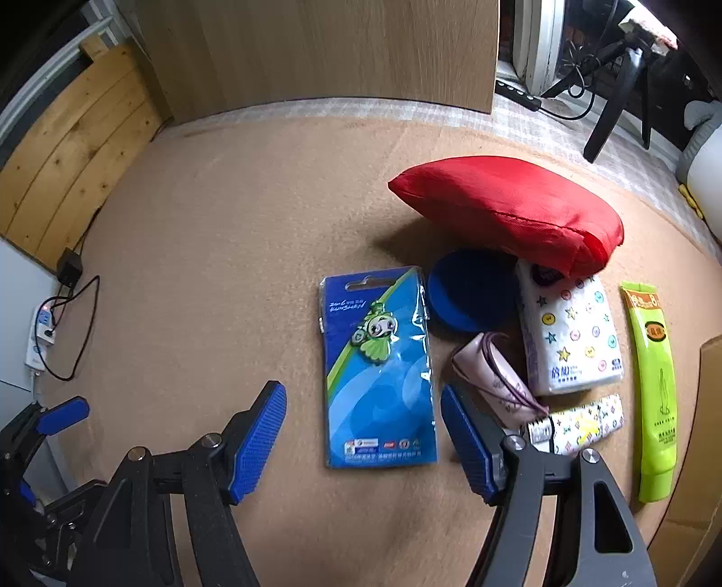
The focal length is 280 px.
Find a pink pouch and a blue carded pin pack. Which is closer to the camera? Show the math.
Pink pouch: at (497, 379), depth ≈ 11.6 cm
Blue carded pin pack: at (379, 366), depth ≈ 14.2 cm
Compare the depths: 11.6 < 14.2
Closer: pink pouch
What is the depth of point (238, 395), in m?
0.16
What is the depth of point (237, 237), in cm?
20.2
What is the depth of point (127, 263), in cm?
23.5
